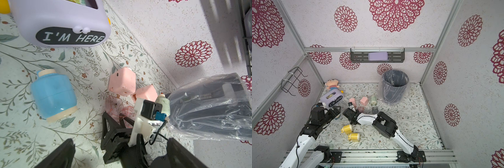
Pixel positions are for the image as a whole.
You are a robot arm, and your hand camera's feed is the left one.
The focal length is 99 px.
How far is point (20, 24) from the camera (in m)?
0.152
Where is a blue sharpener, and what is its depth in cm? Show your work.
Pixel: (54, 97)
Opposite edges: (43, 70), (62, 117)
Apparent span = sqrt((62 - 43)**2 + (117 - 70)**2) = 51 px
Physical span ~ 7.8 cm
Depth = focal length * physical span / apparent span = 99 * 7.8 / 51 = 15.1 cm
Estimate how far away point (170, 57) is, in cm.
58.7
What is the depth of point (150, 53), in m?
0.548
